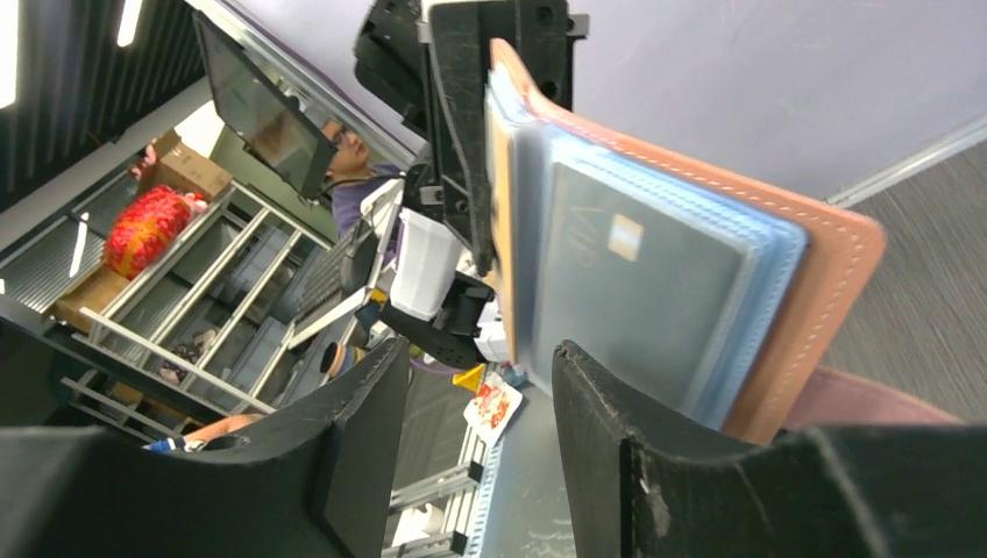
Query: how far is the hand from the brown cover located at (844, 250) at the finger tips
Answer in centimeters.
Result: 9 cm
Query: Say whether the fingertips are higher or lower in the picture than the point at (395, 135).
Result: lower
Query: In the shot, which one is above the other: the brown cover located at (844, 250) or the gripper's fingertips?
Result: the brown cover located at (844, 250)
